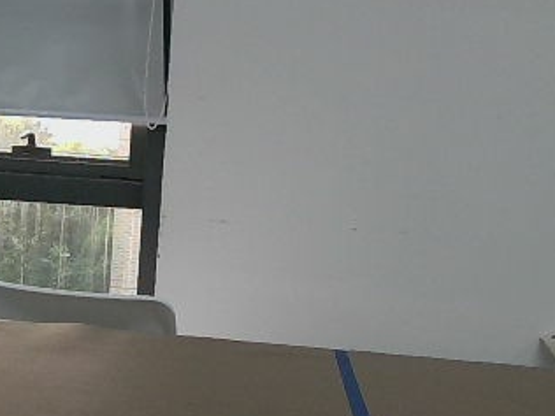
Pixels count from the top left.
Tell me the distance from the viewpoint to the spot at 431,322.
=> I'd say 175.0 cm.
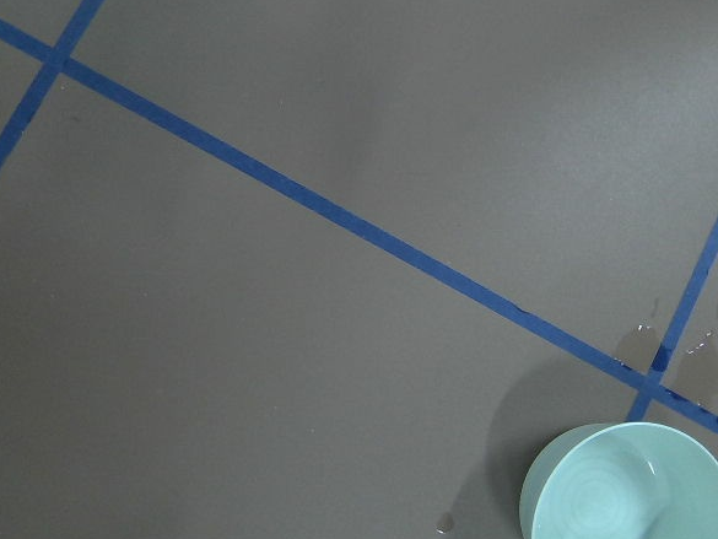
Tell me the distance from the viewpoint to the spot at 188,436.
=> I'd say 32.2 cm.
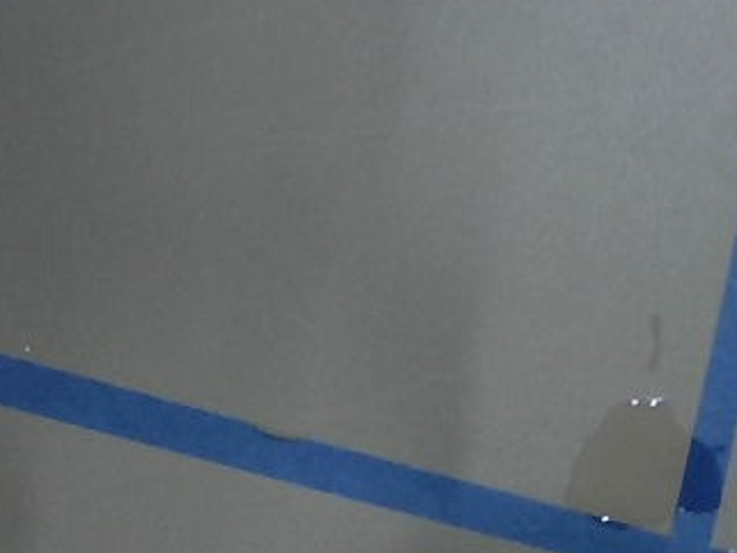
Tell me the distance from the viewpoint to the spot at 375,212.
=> I'd say 22.8 cm.
